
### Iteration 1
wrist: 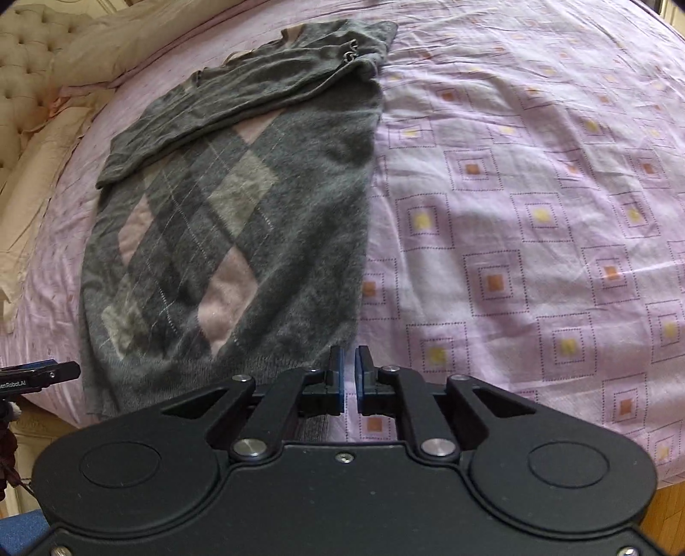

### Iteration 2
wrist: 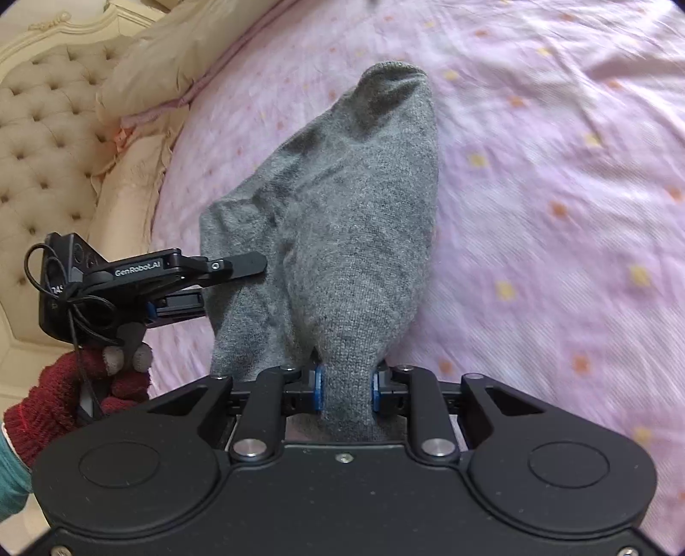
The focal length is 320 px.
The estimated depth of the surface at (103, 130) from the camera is 80.7 cm.
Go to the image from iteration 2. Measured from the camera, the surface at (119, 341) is 21.0 cm away.
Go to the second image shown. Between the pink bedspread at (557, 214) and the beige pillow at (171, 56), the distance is 89.5 cm.
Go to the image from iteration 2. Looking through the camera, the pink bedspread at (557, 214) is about 13.7 cm away.
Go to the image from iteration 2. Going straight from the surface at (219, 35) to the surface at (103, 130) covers 68.2 cm.
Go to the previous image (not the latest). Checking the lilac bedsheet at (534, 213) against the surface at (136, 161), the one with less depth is the lilac bedsheet at (534, 213).
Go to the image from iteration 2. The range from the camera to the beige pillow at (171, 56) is 57.9 cm.
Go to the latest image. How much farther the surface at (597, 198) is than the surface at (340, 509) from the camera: 8.2 cm.
